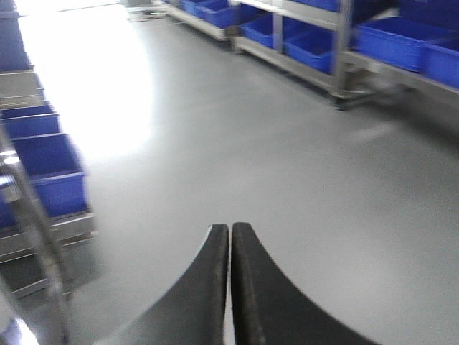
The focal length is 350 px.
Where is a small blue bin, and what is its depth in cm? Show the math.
Pixel: (34, 125)
Edge pixels: (30, 116), (32, 135)
Span in pixels = sqrt((32 - 30)^2 + (135 - 116)^2) = 19 px
Real span ≈ 8.2 cm
Distance from the camera = focal length * real span / span in pixels = 350 * 8.2 / 19 = 151.1 cm
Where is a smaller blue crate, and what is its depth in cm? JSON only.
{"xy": [442, 55], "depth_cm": 169.8}
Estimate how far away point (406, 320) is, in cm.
114.7
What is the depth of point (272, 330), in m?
0.061
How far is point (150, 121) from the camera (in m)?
2.346
